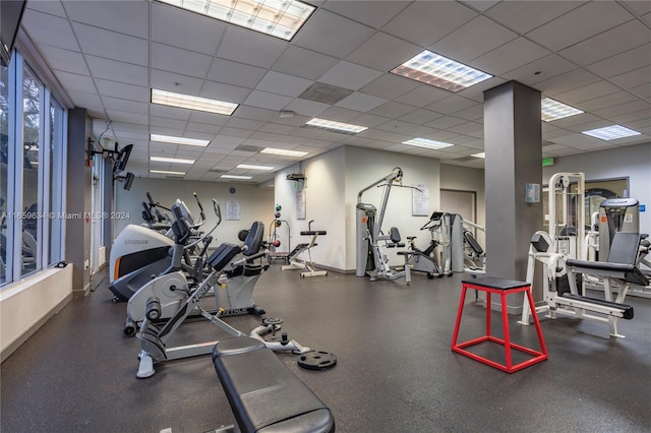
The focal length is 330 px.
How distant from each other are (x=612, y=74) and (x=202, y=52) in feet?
15.1

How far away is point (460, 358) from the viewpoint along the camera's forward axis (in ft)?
8.86

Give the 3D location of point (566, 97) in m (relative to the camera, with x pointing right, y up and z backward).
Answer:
(3.26, 1.62, -4.40)

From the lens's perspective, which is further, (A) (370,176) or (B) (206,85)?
(A) (370,176)

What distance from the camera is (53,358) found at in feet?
8.85

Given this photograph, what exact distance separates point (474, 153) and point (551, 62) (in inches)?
182

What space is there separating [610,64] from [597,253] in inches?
144

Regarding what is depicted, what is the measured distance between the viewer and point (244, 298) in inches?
156

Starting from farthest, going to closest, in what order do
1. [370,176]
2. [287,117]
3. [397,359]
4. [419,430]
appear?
[370,176], [287,117], [397,359], [419,430]

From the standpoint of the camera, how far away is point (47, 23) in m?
2.77

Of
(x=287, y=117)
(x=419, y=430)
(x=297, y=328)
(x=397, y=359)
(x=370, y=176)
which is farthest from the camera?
(x=370, y=176)

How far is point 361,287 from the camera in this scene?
569 cm

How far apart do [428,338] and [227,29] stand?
11.3 ft

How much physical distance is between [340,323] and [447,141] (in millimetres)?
4832

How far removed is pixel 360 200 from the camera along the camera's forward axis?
6934mm

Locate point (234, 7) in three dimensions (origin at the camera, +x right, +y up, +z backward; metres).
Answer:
(-0.75, 1.73, -2.69)

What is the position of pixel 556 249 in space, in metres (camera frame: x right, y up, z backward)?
(2.68, -0.38, -3.76)

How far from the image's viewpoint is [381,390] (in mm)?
2176

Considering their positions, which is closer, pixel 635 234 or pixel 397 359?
pixel 397 359

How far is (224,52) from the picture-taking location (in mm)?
3283

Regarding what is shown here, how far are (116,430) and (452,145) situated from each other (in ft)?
23.5

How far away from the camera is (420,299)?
4.81 m

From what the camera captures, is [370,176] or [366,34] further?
[370,176]
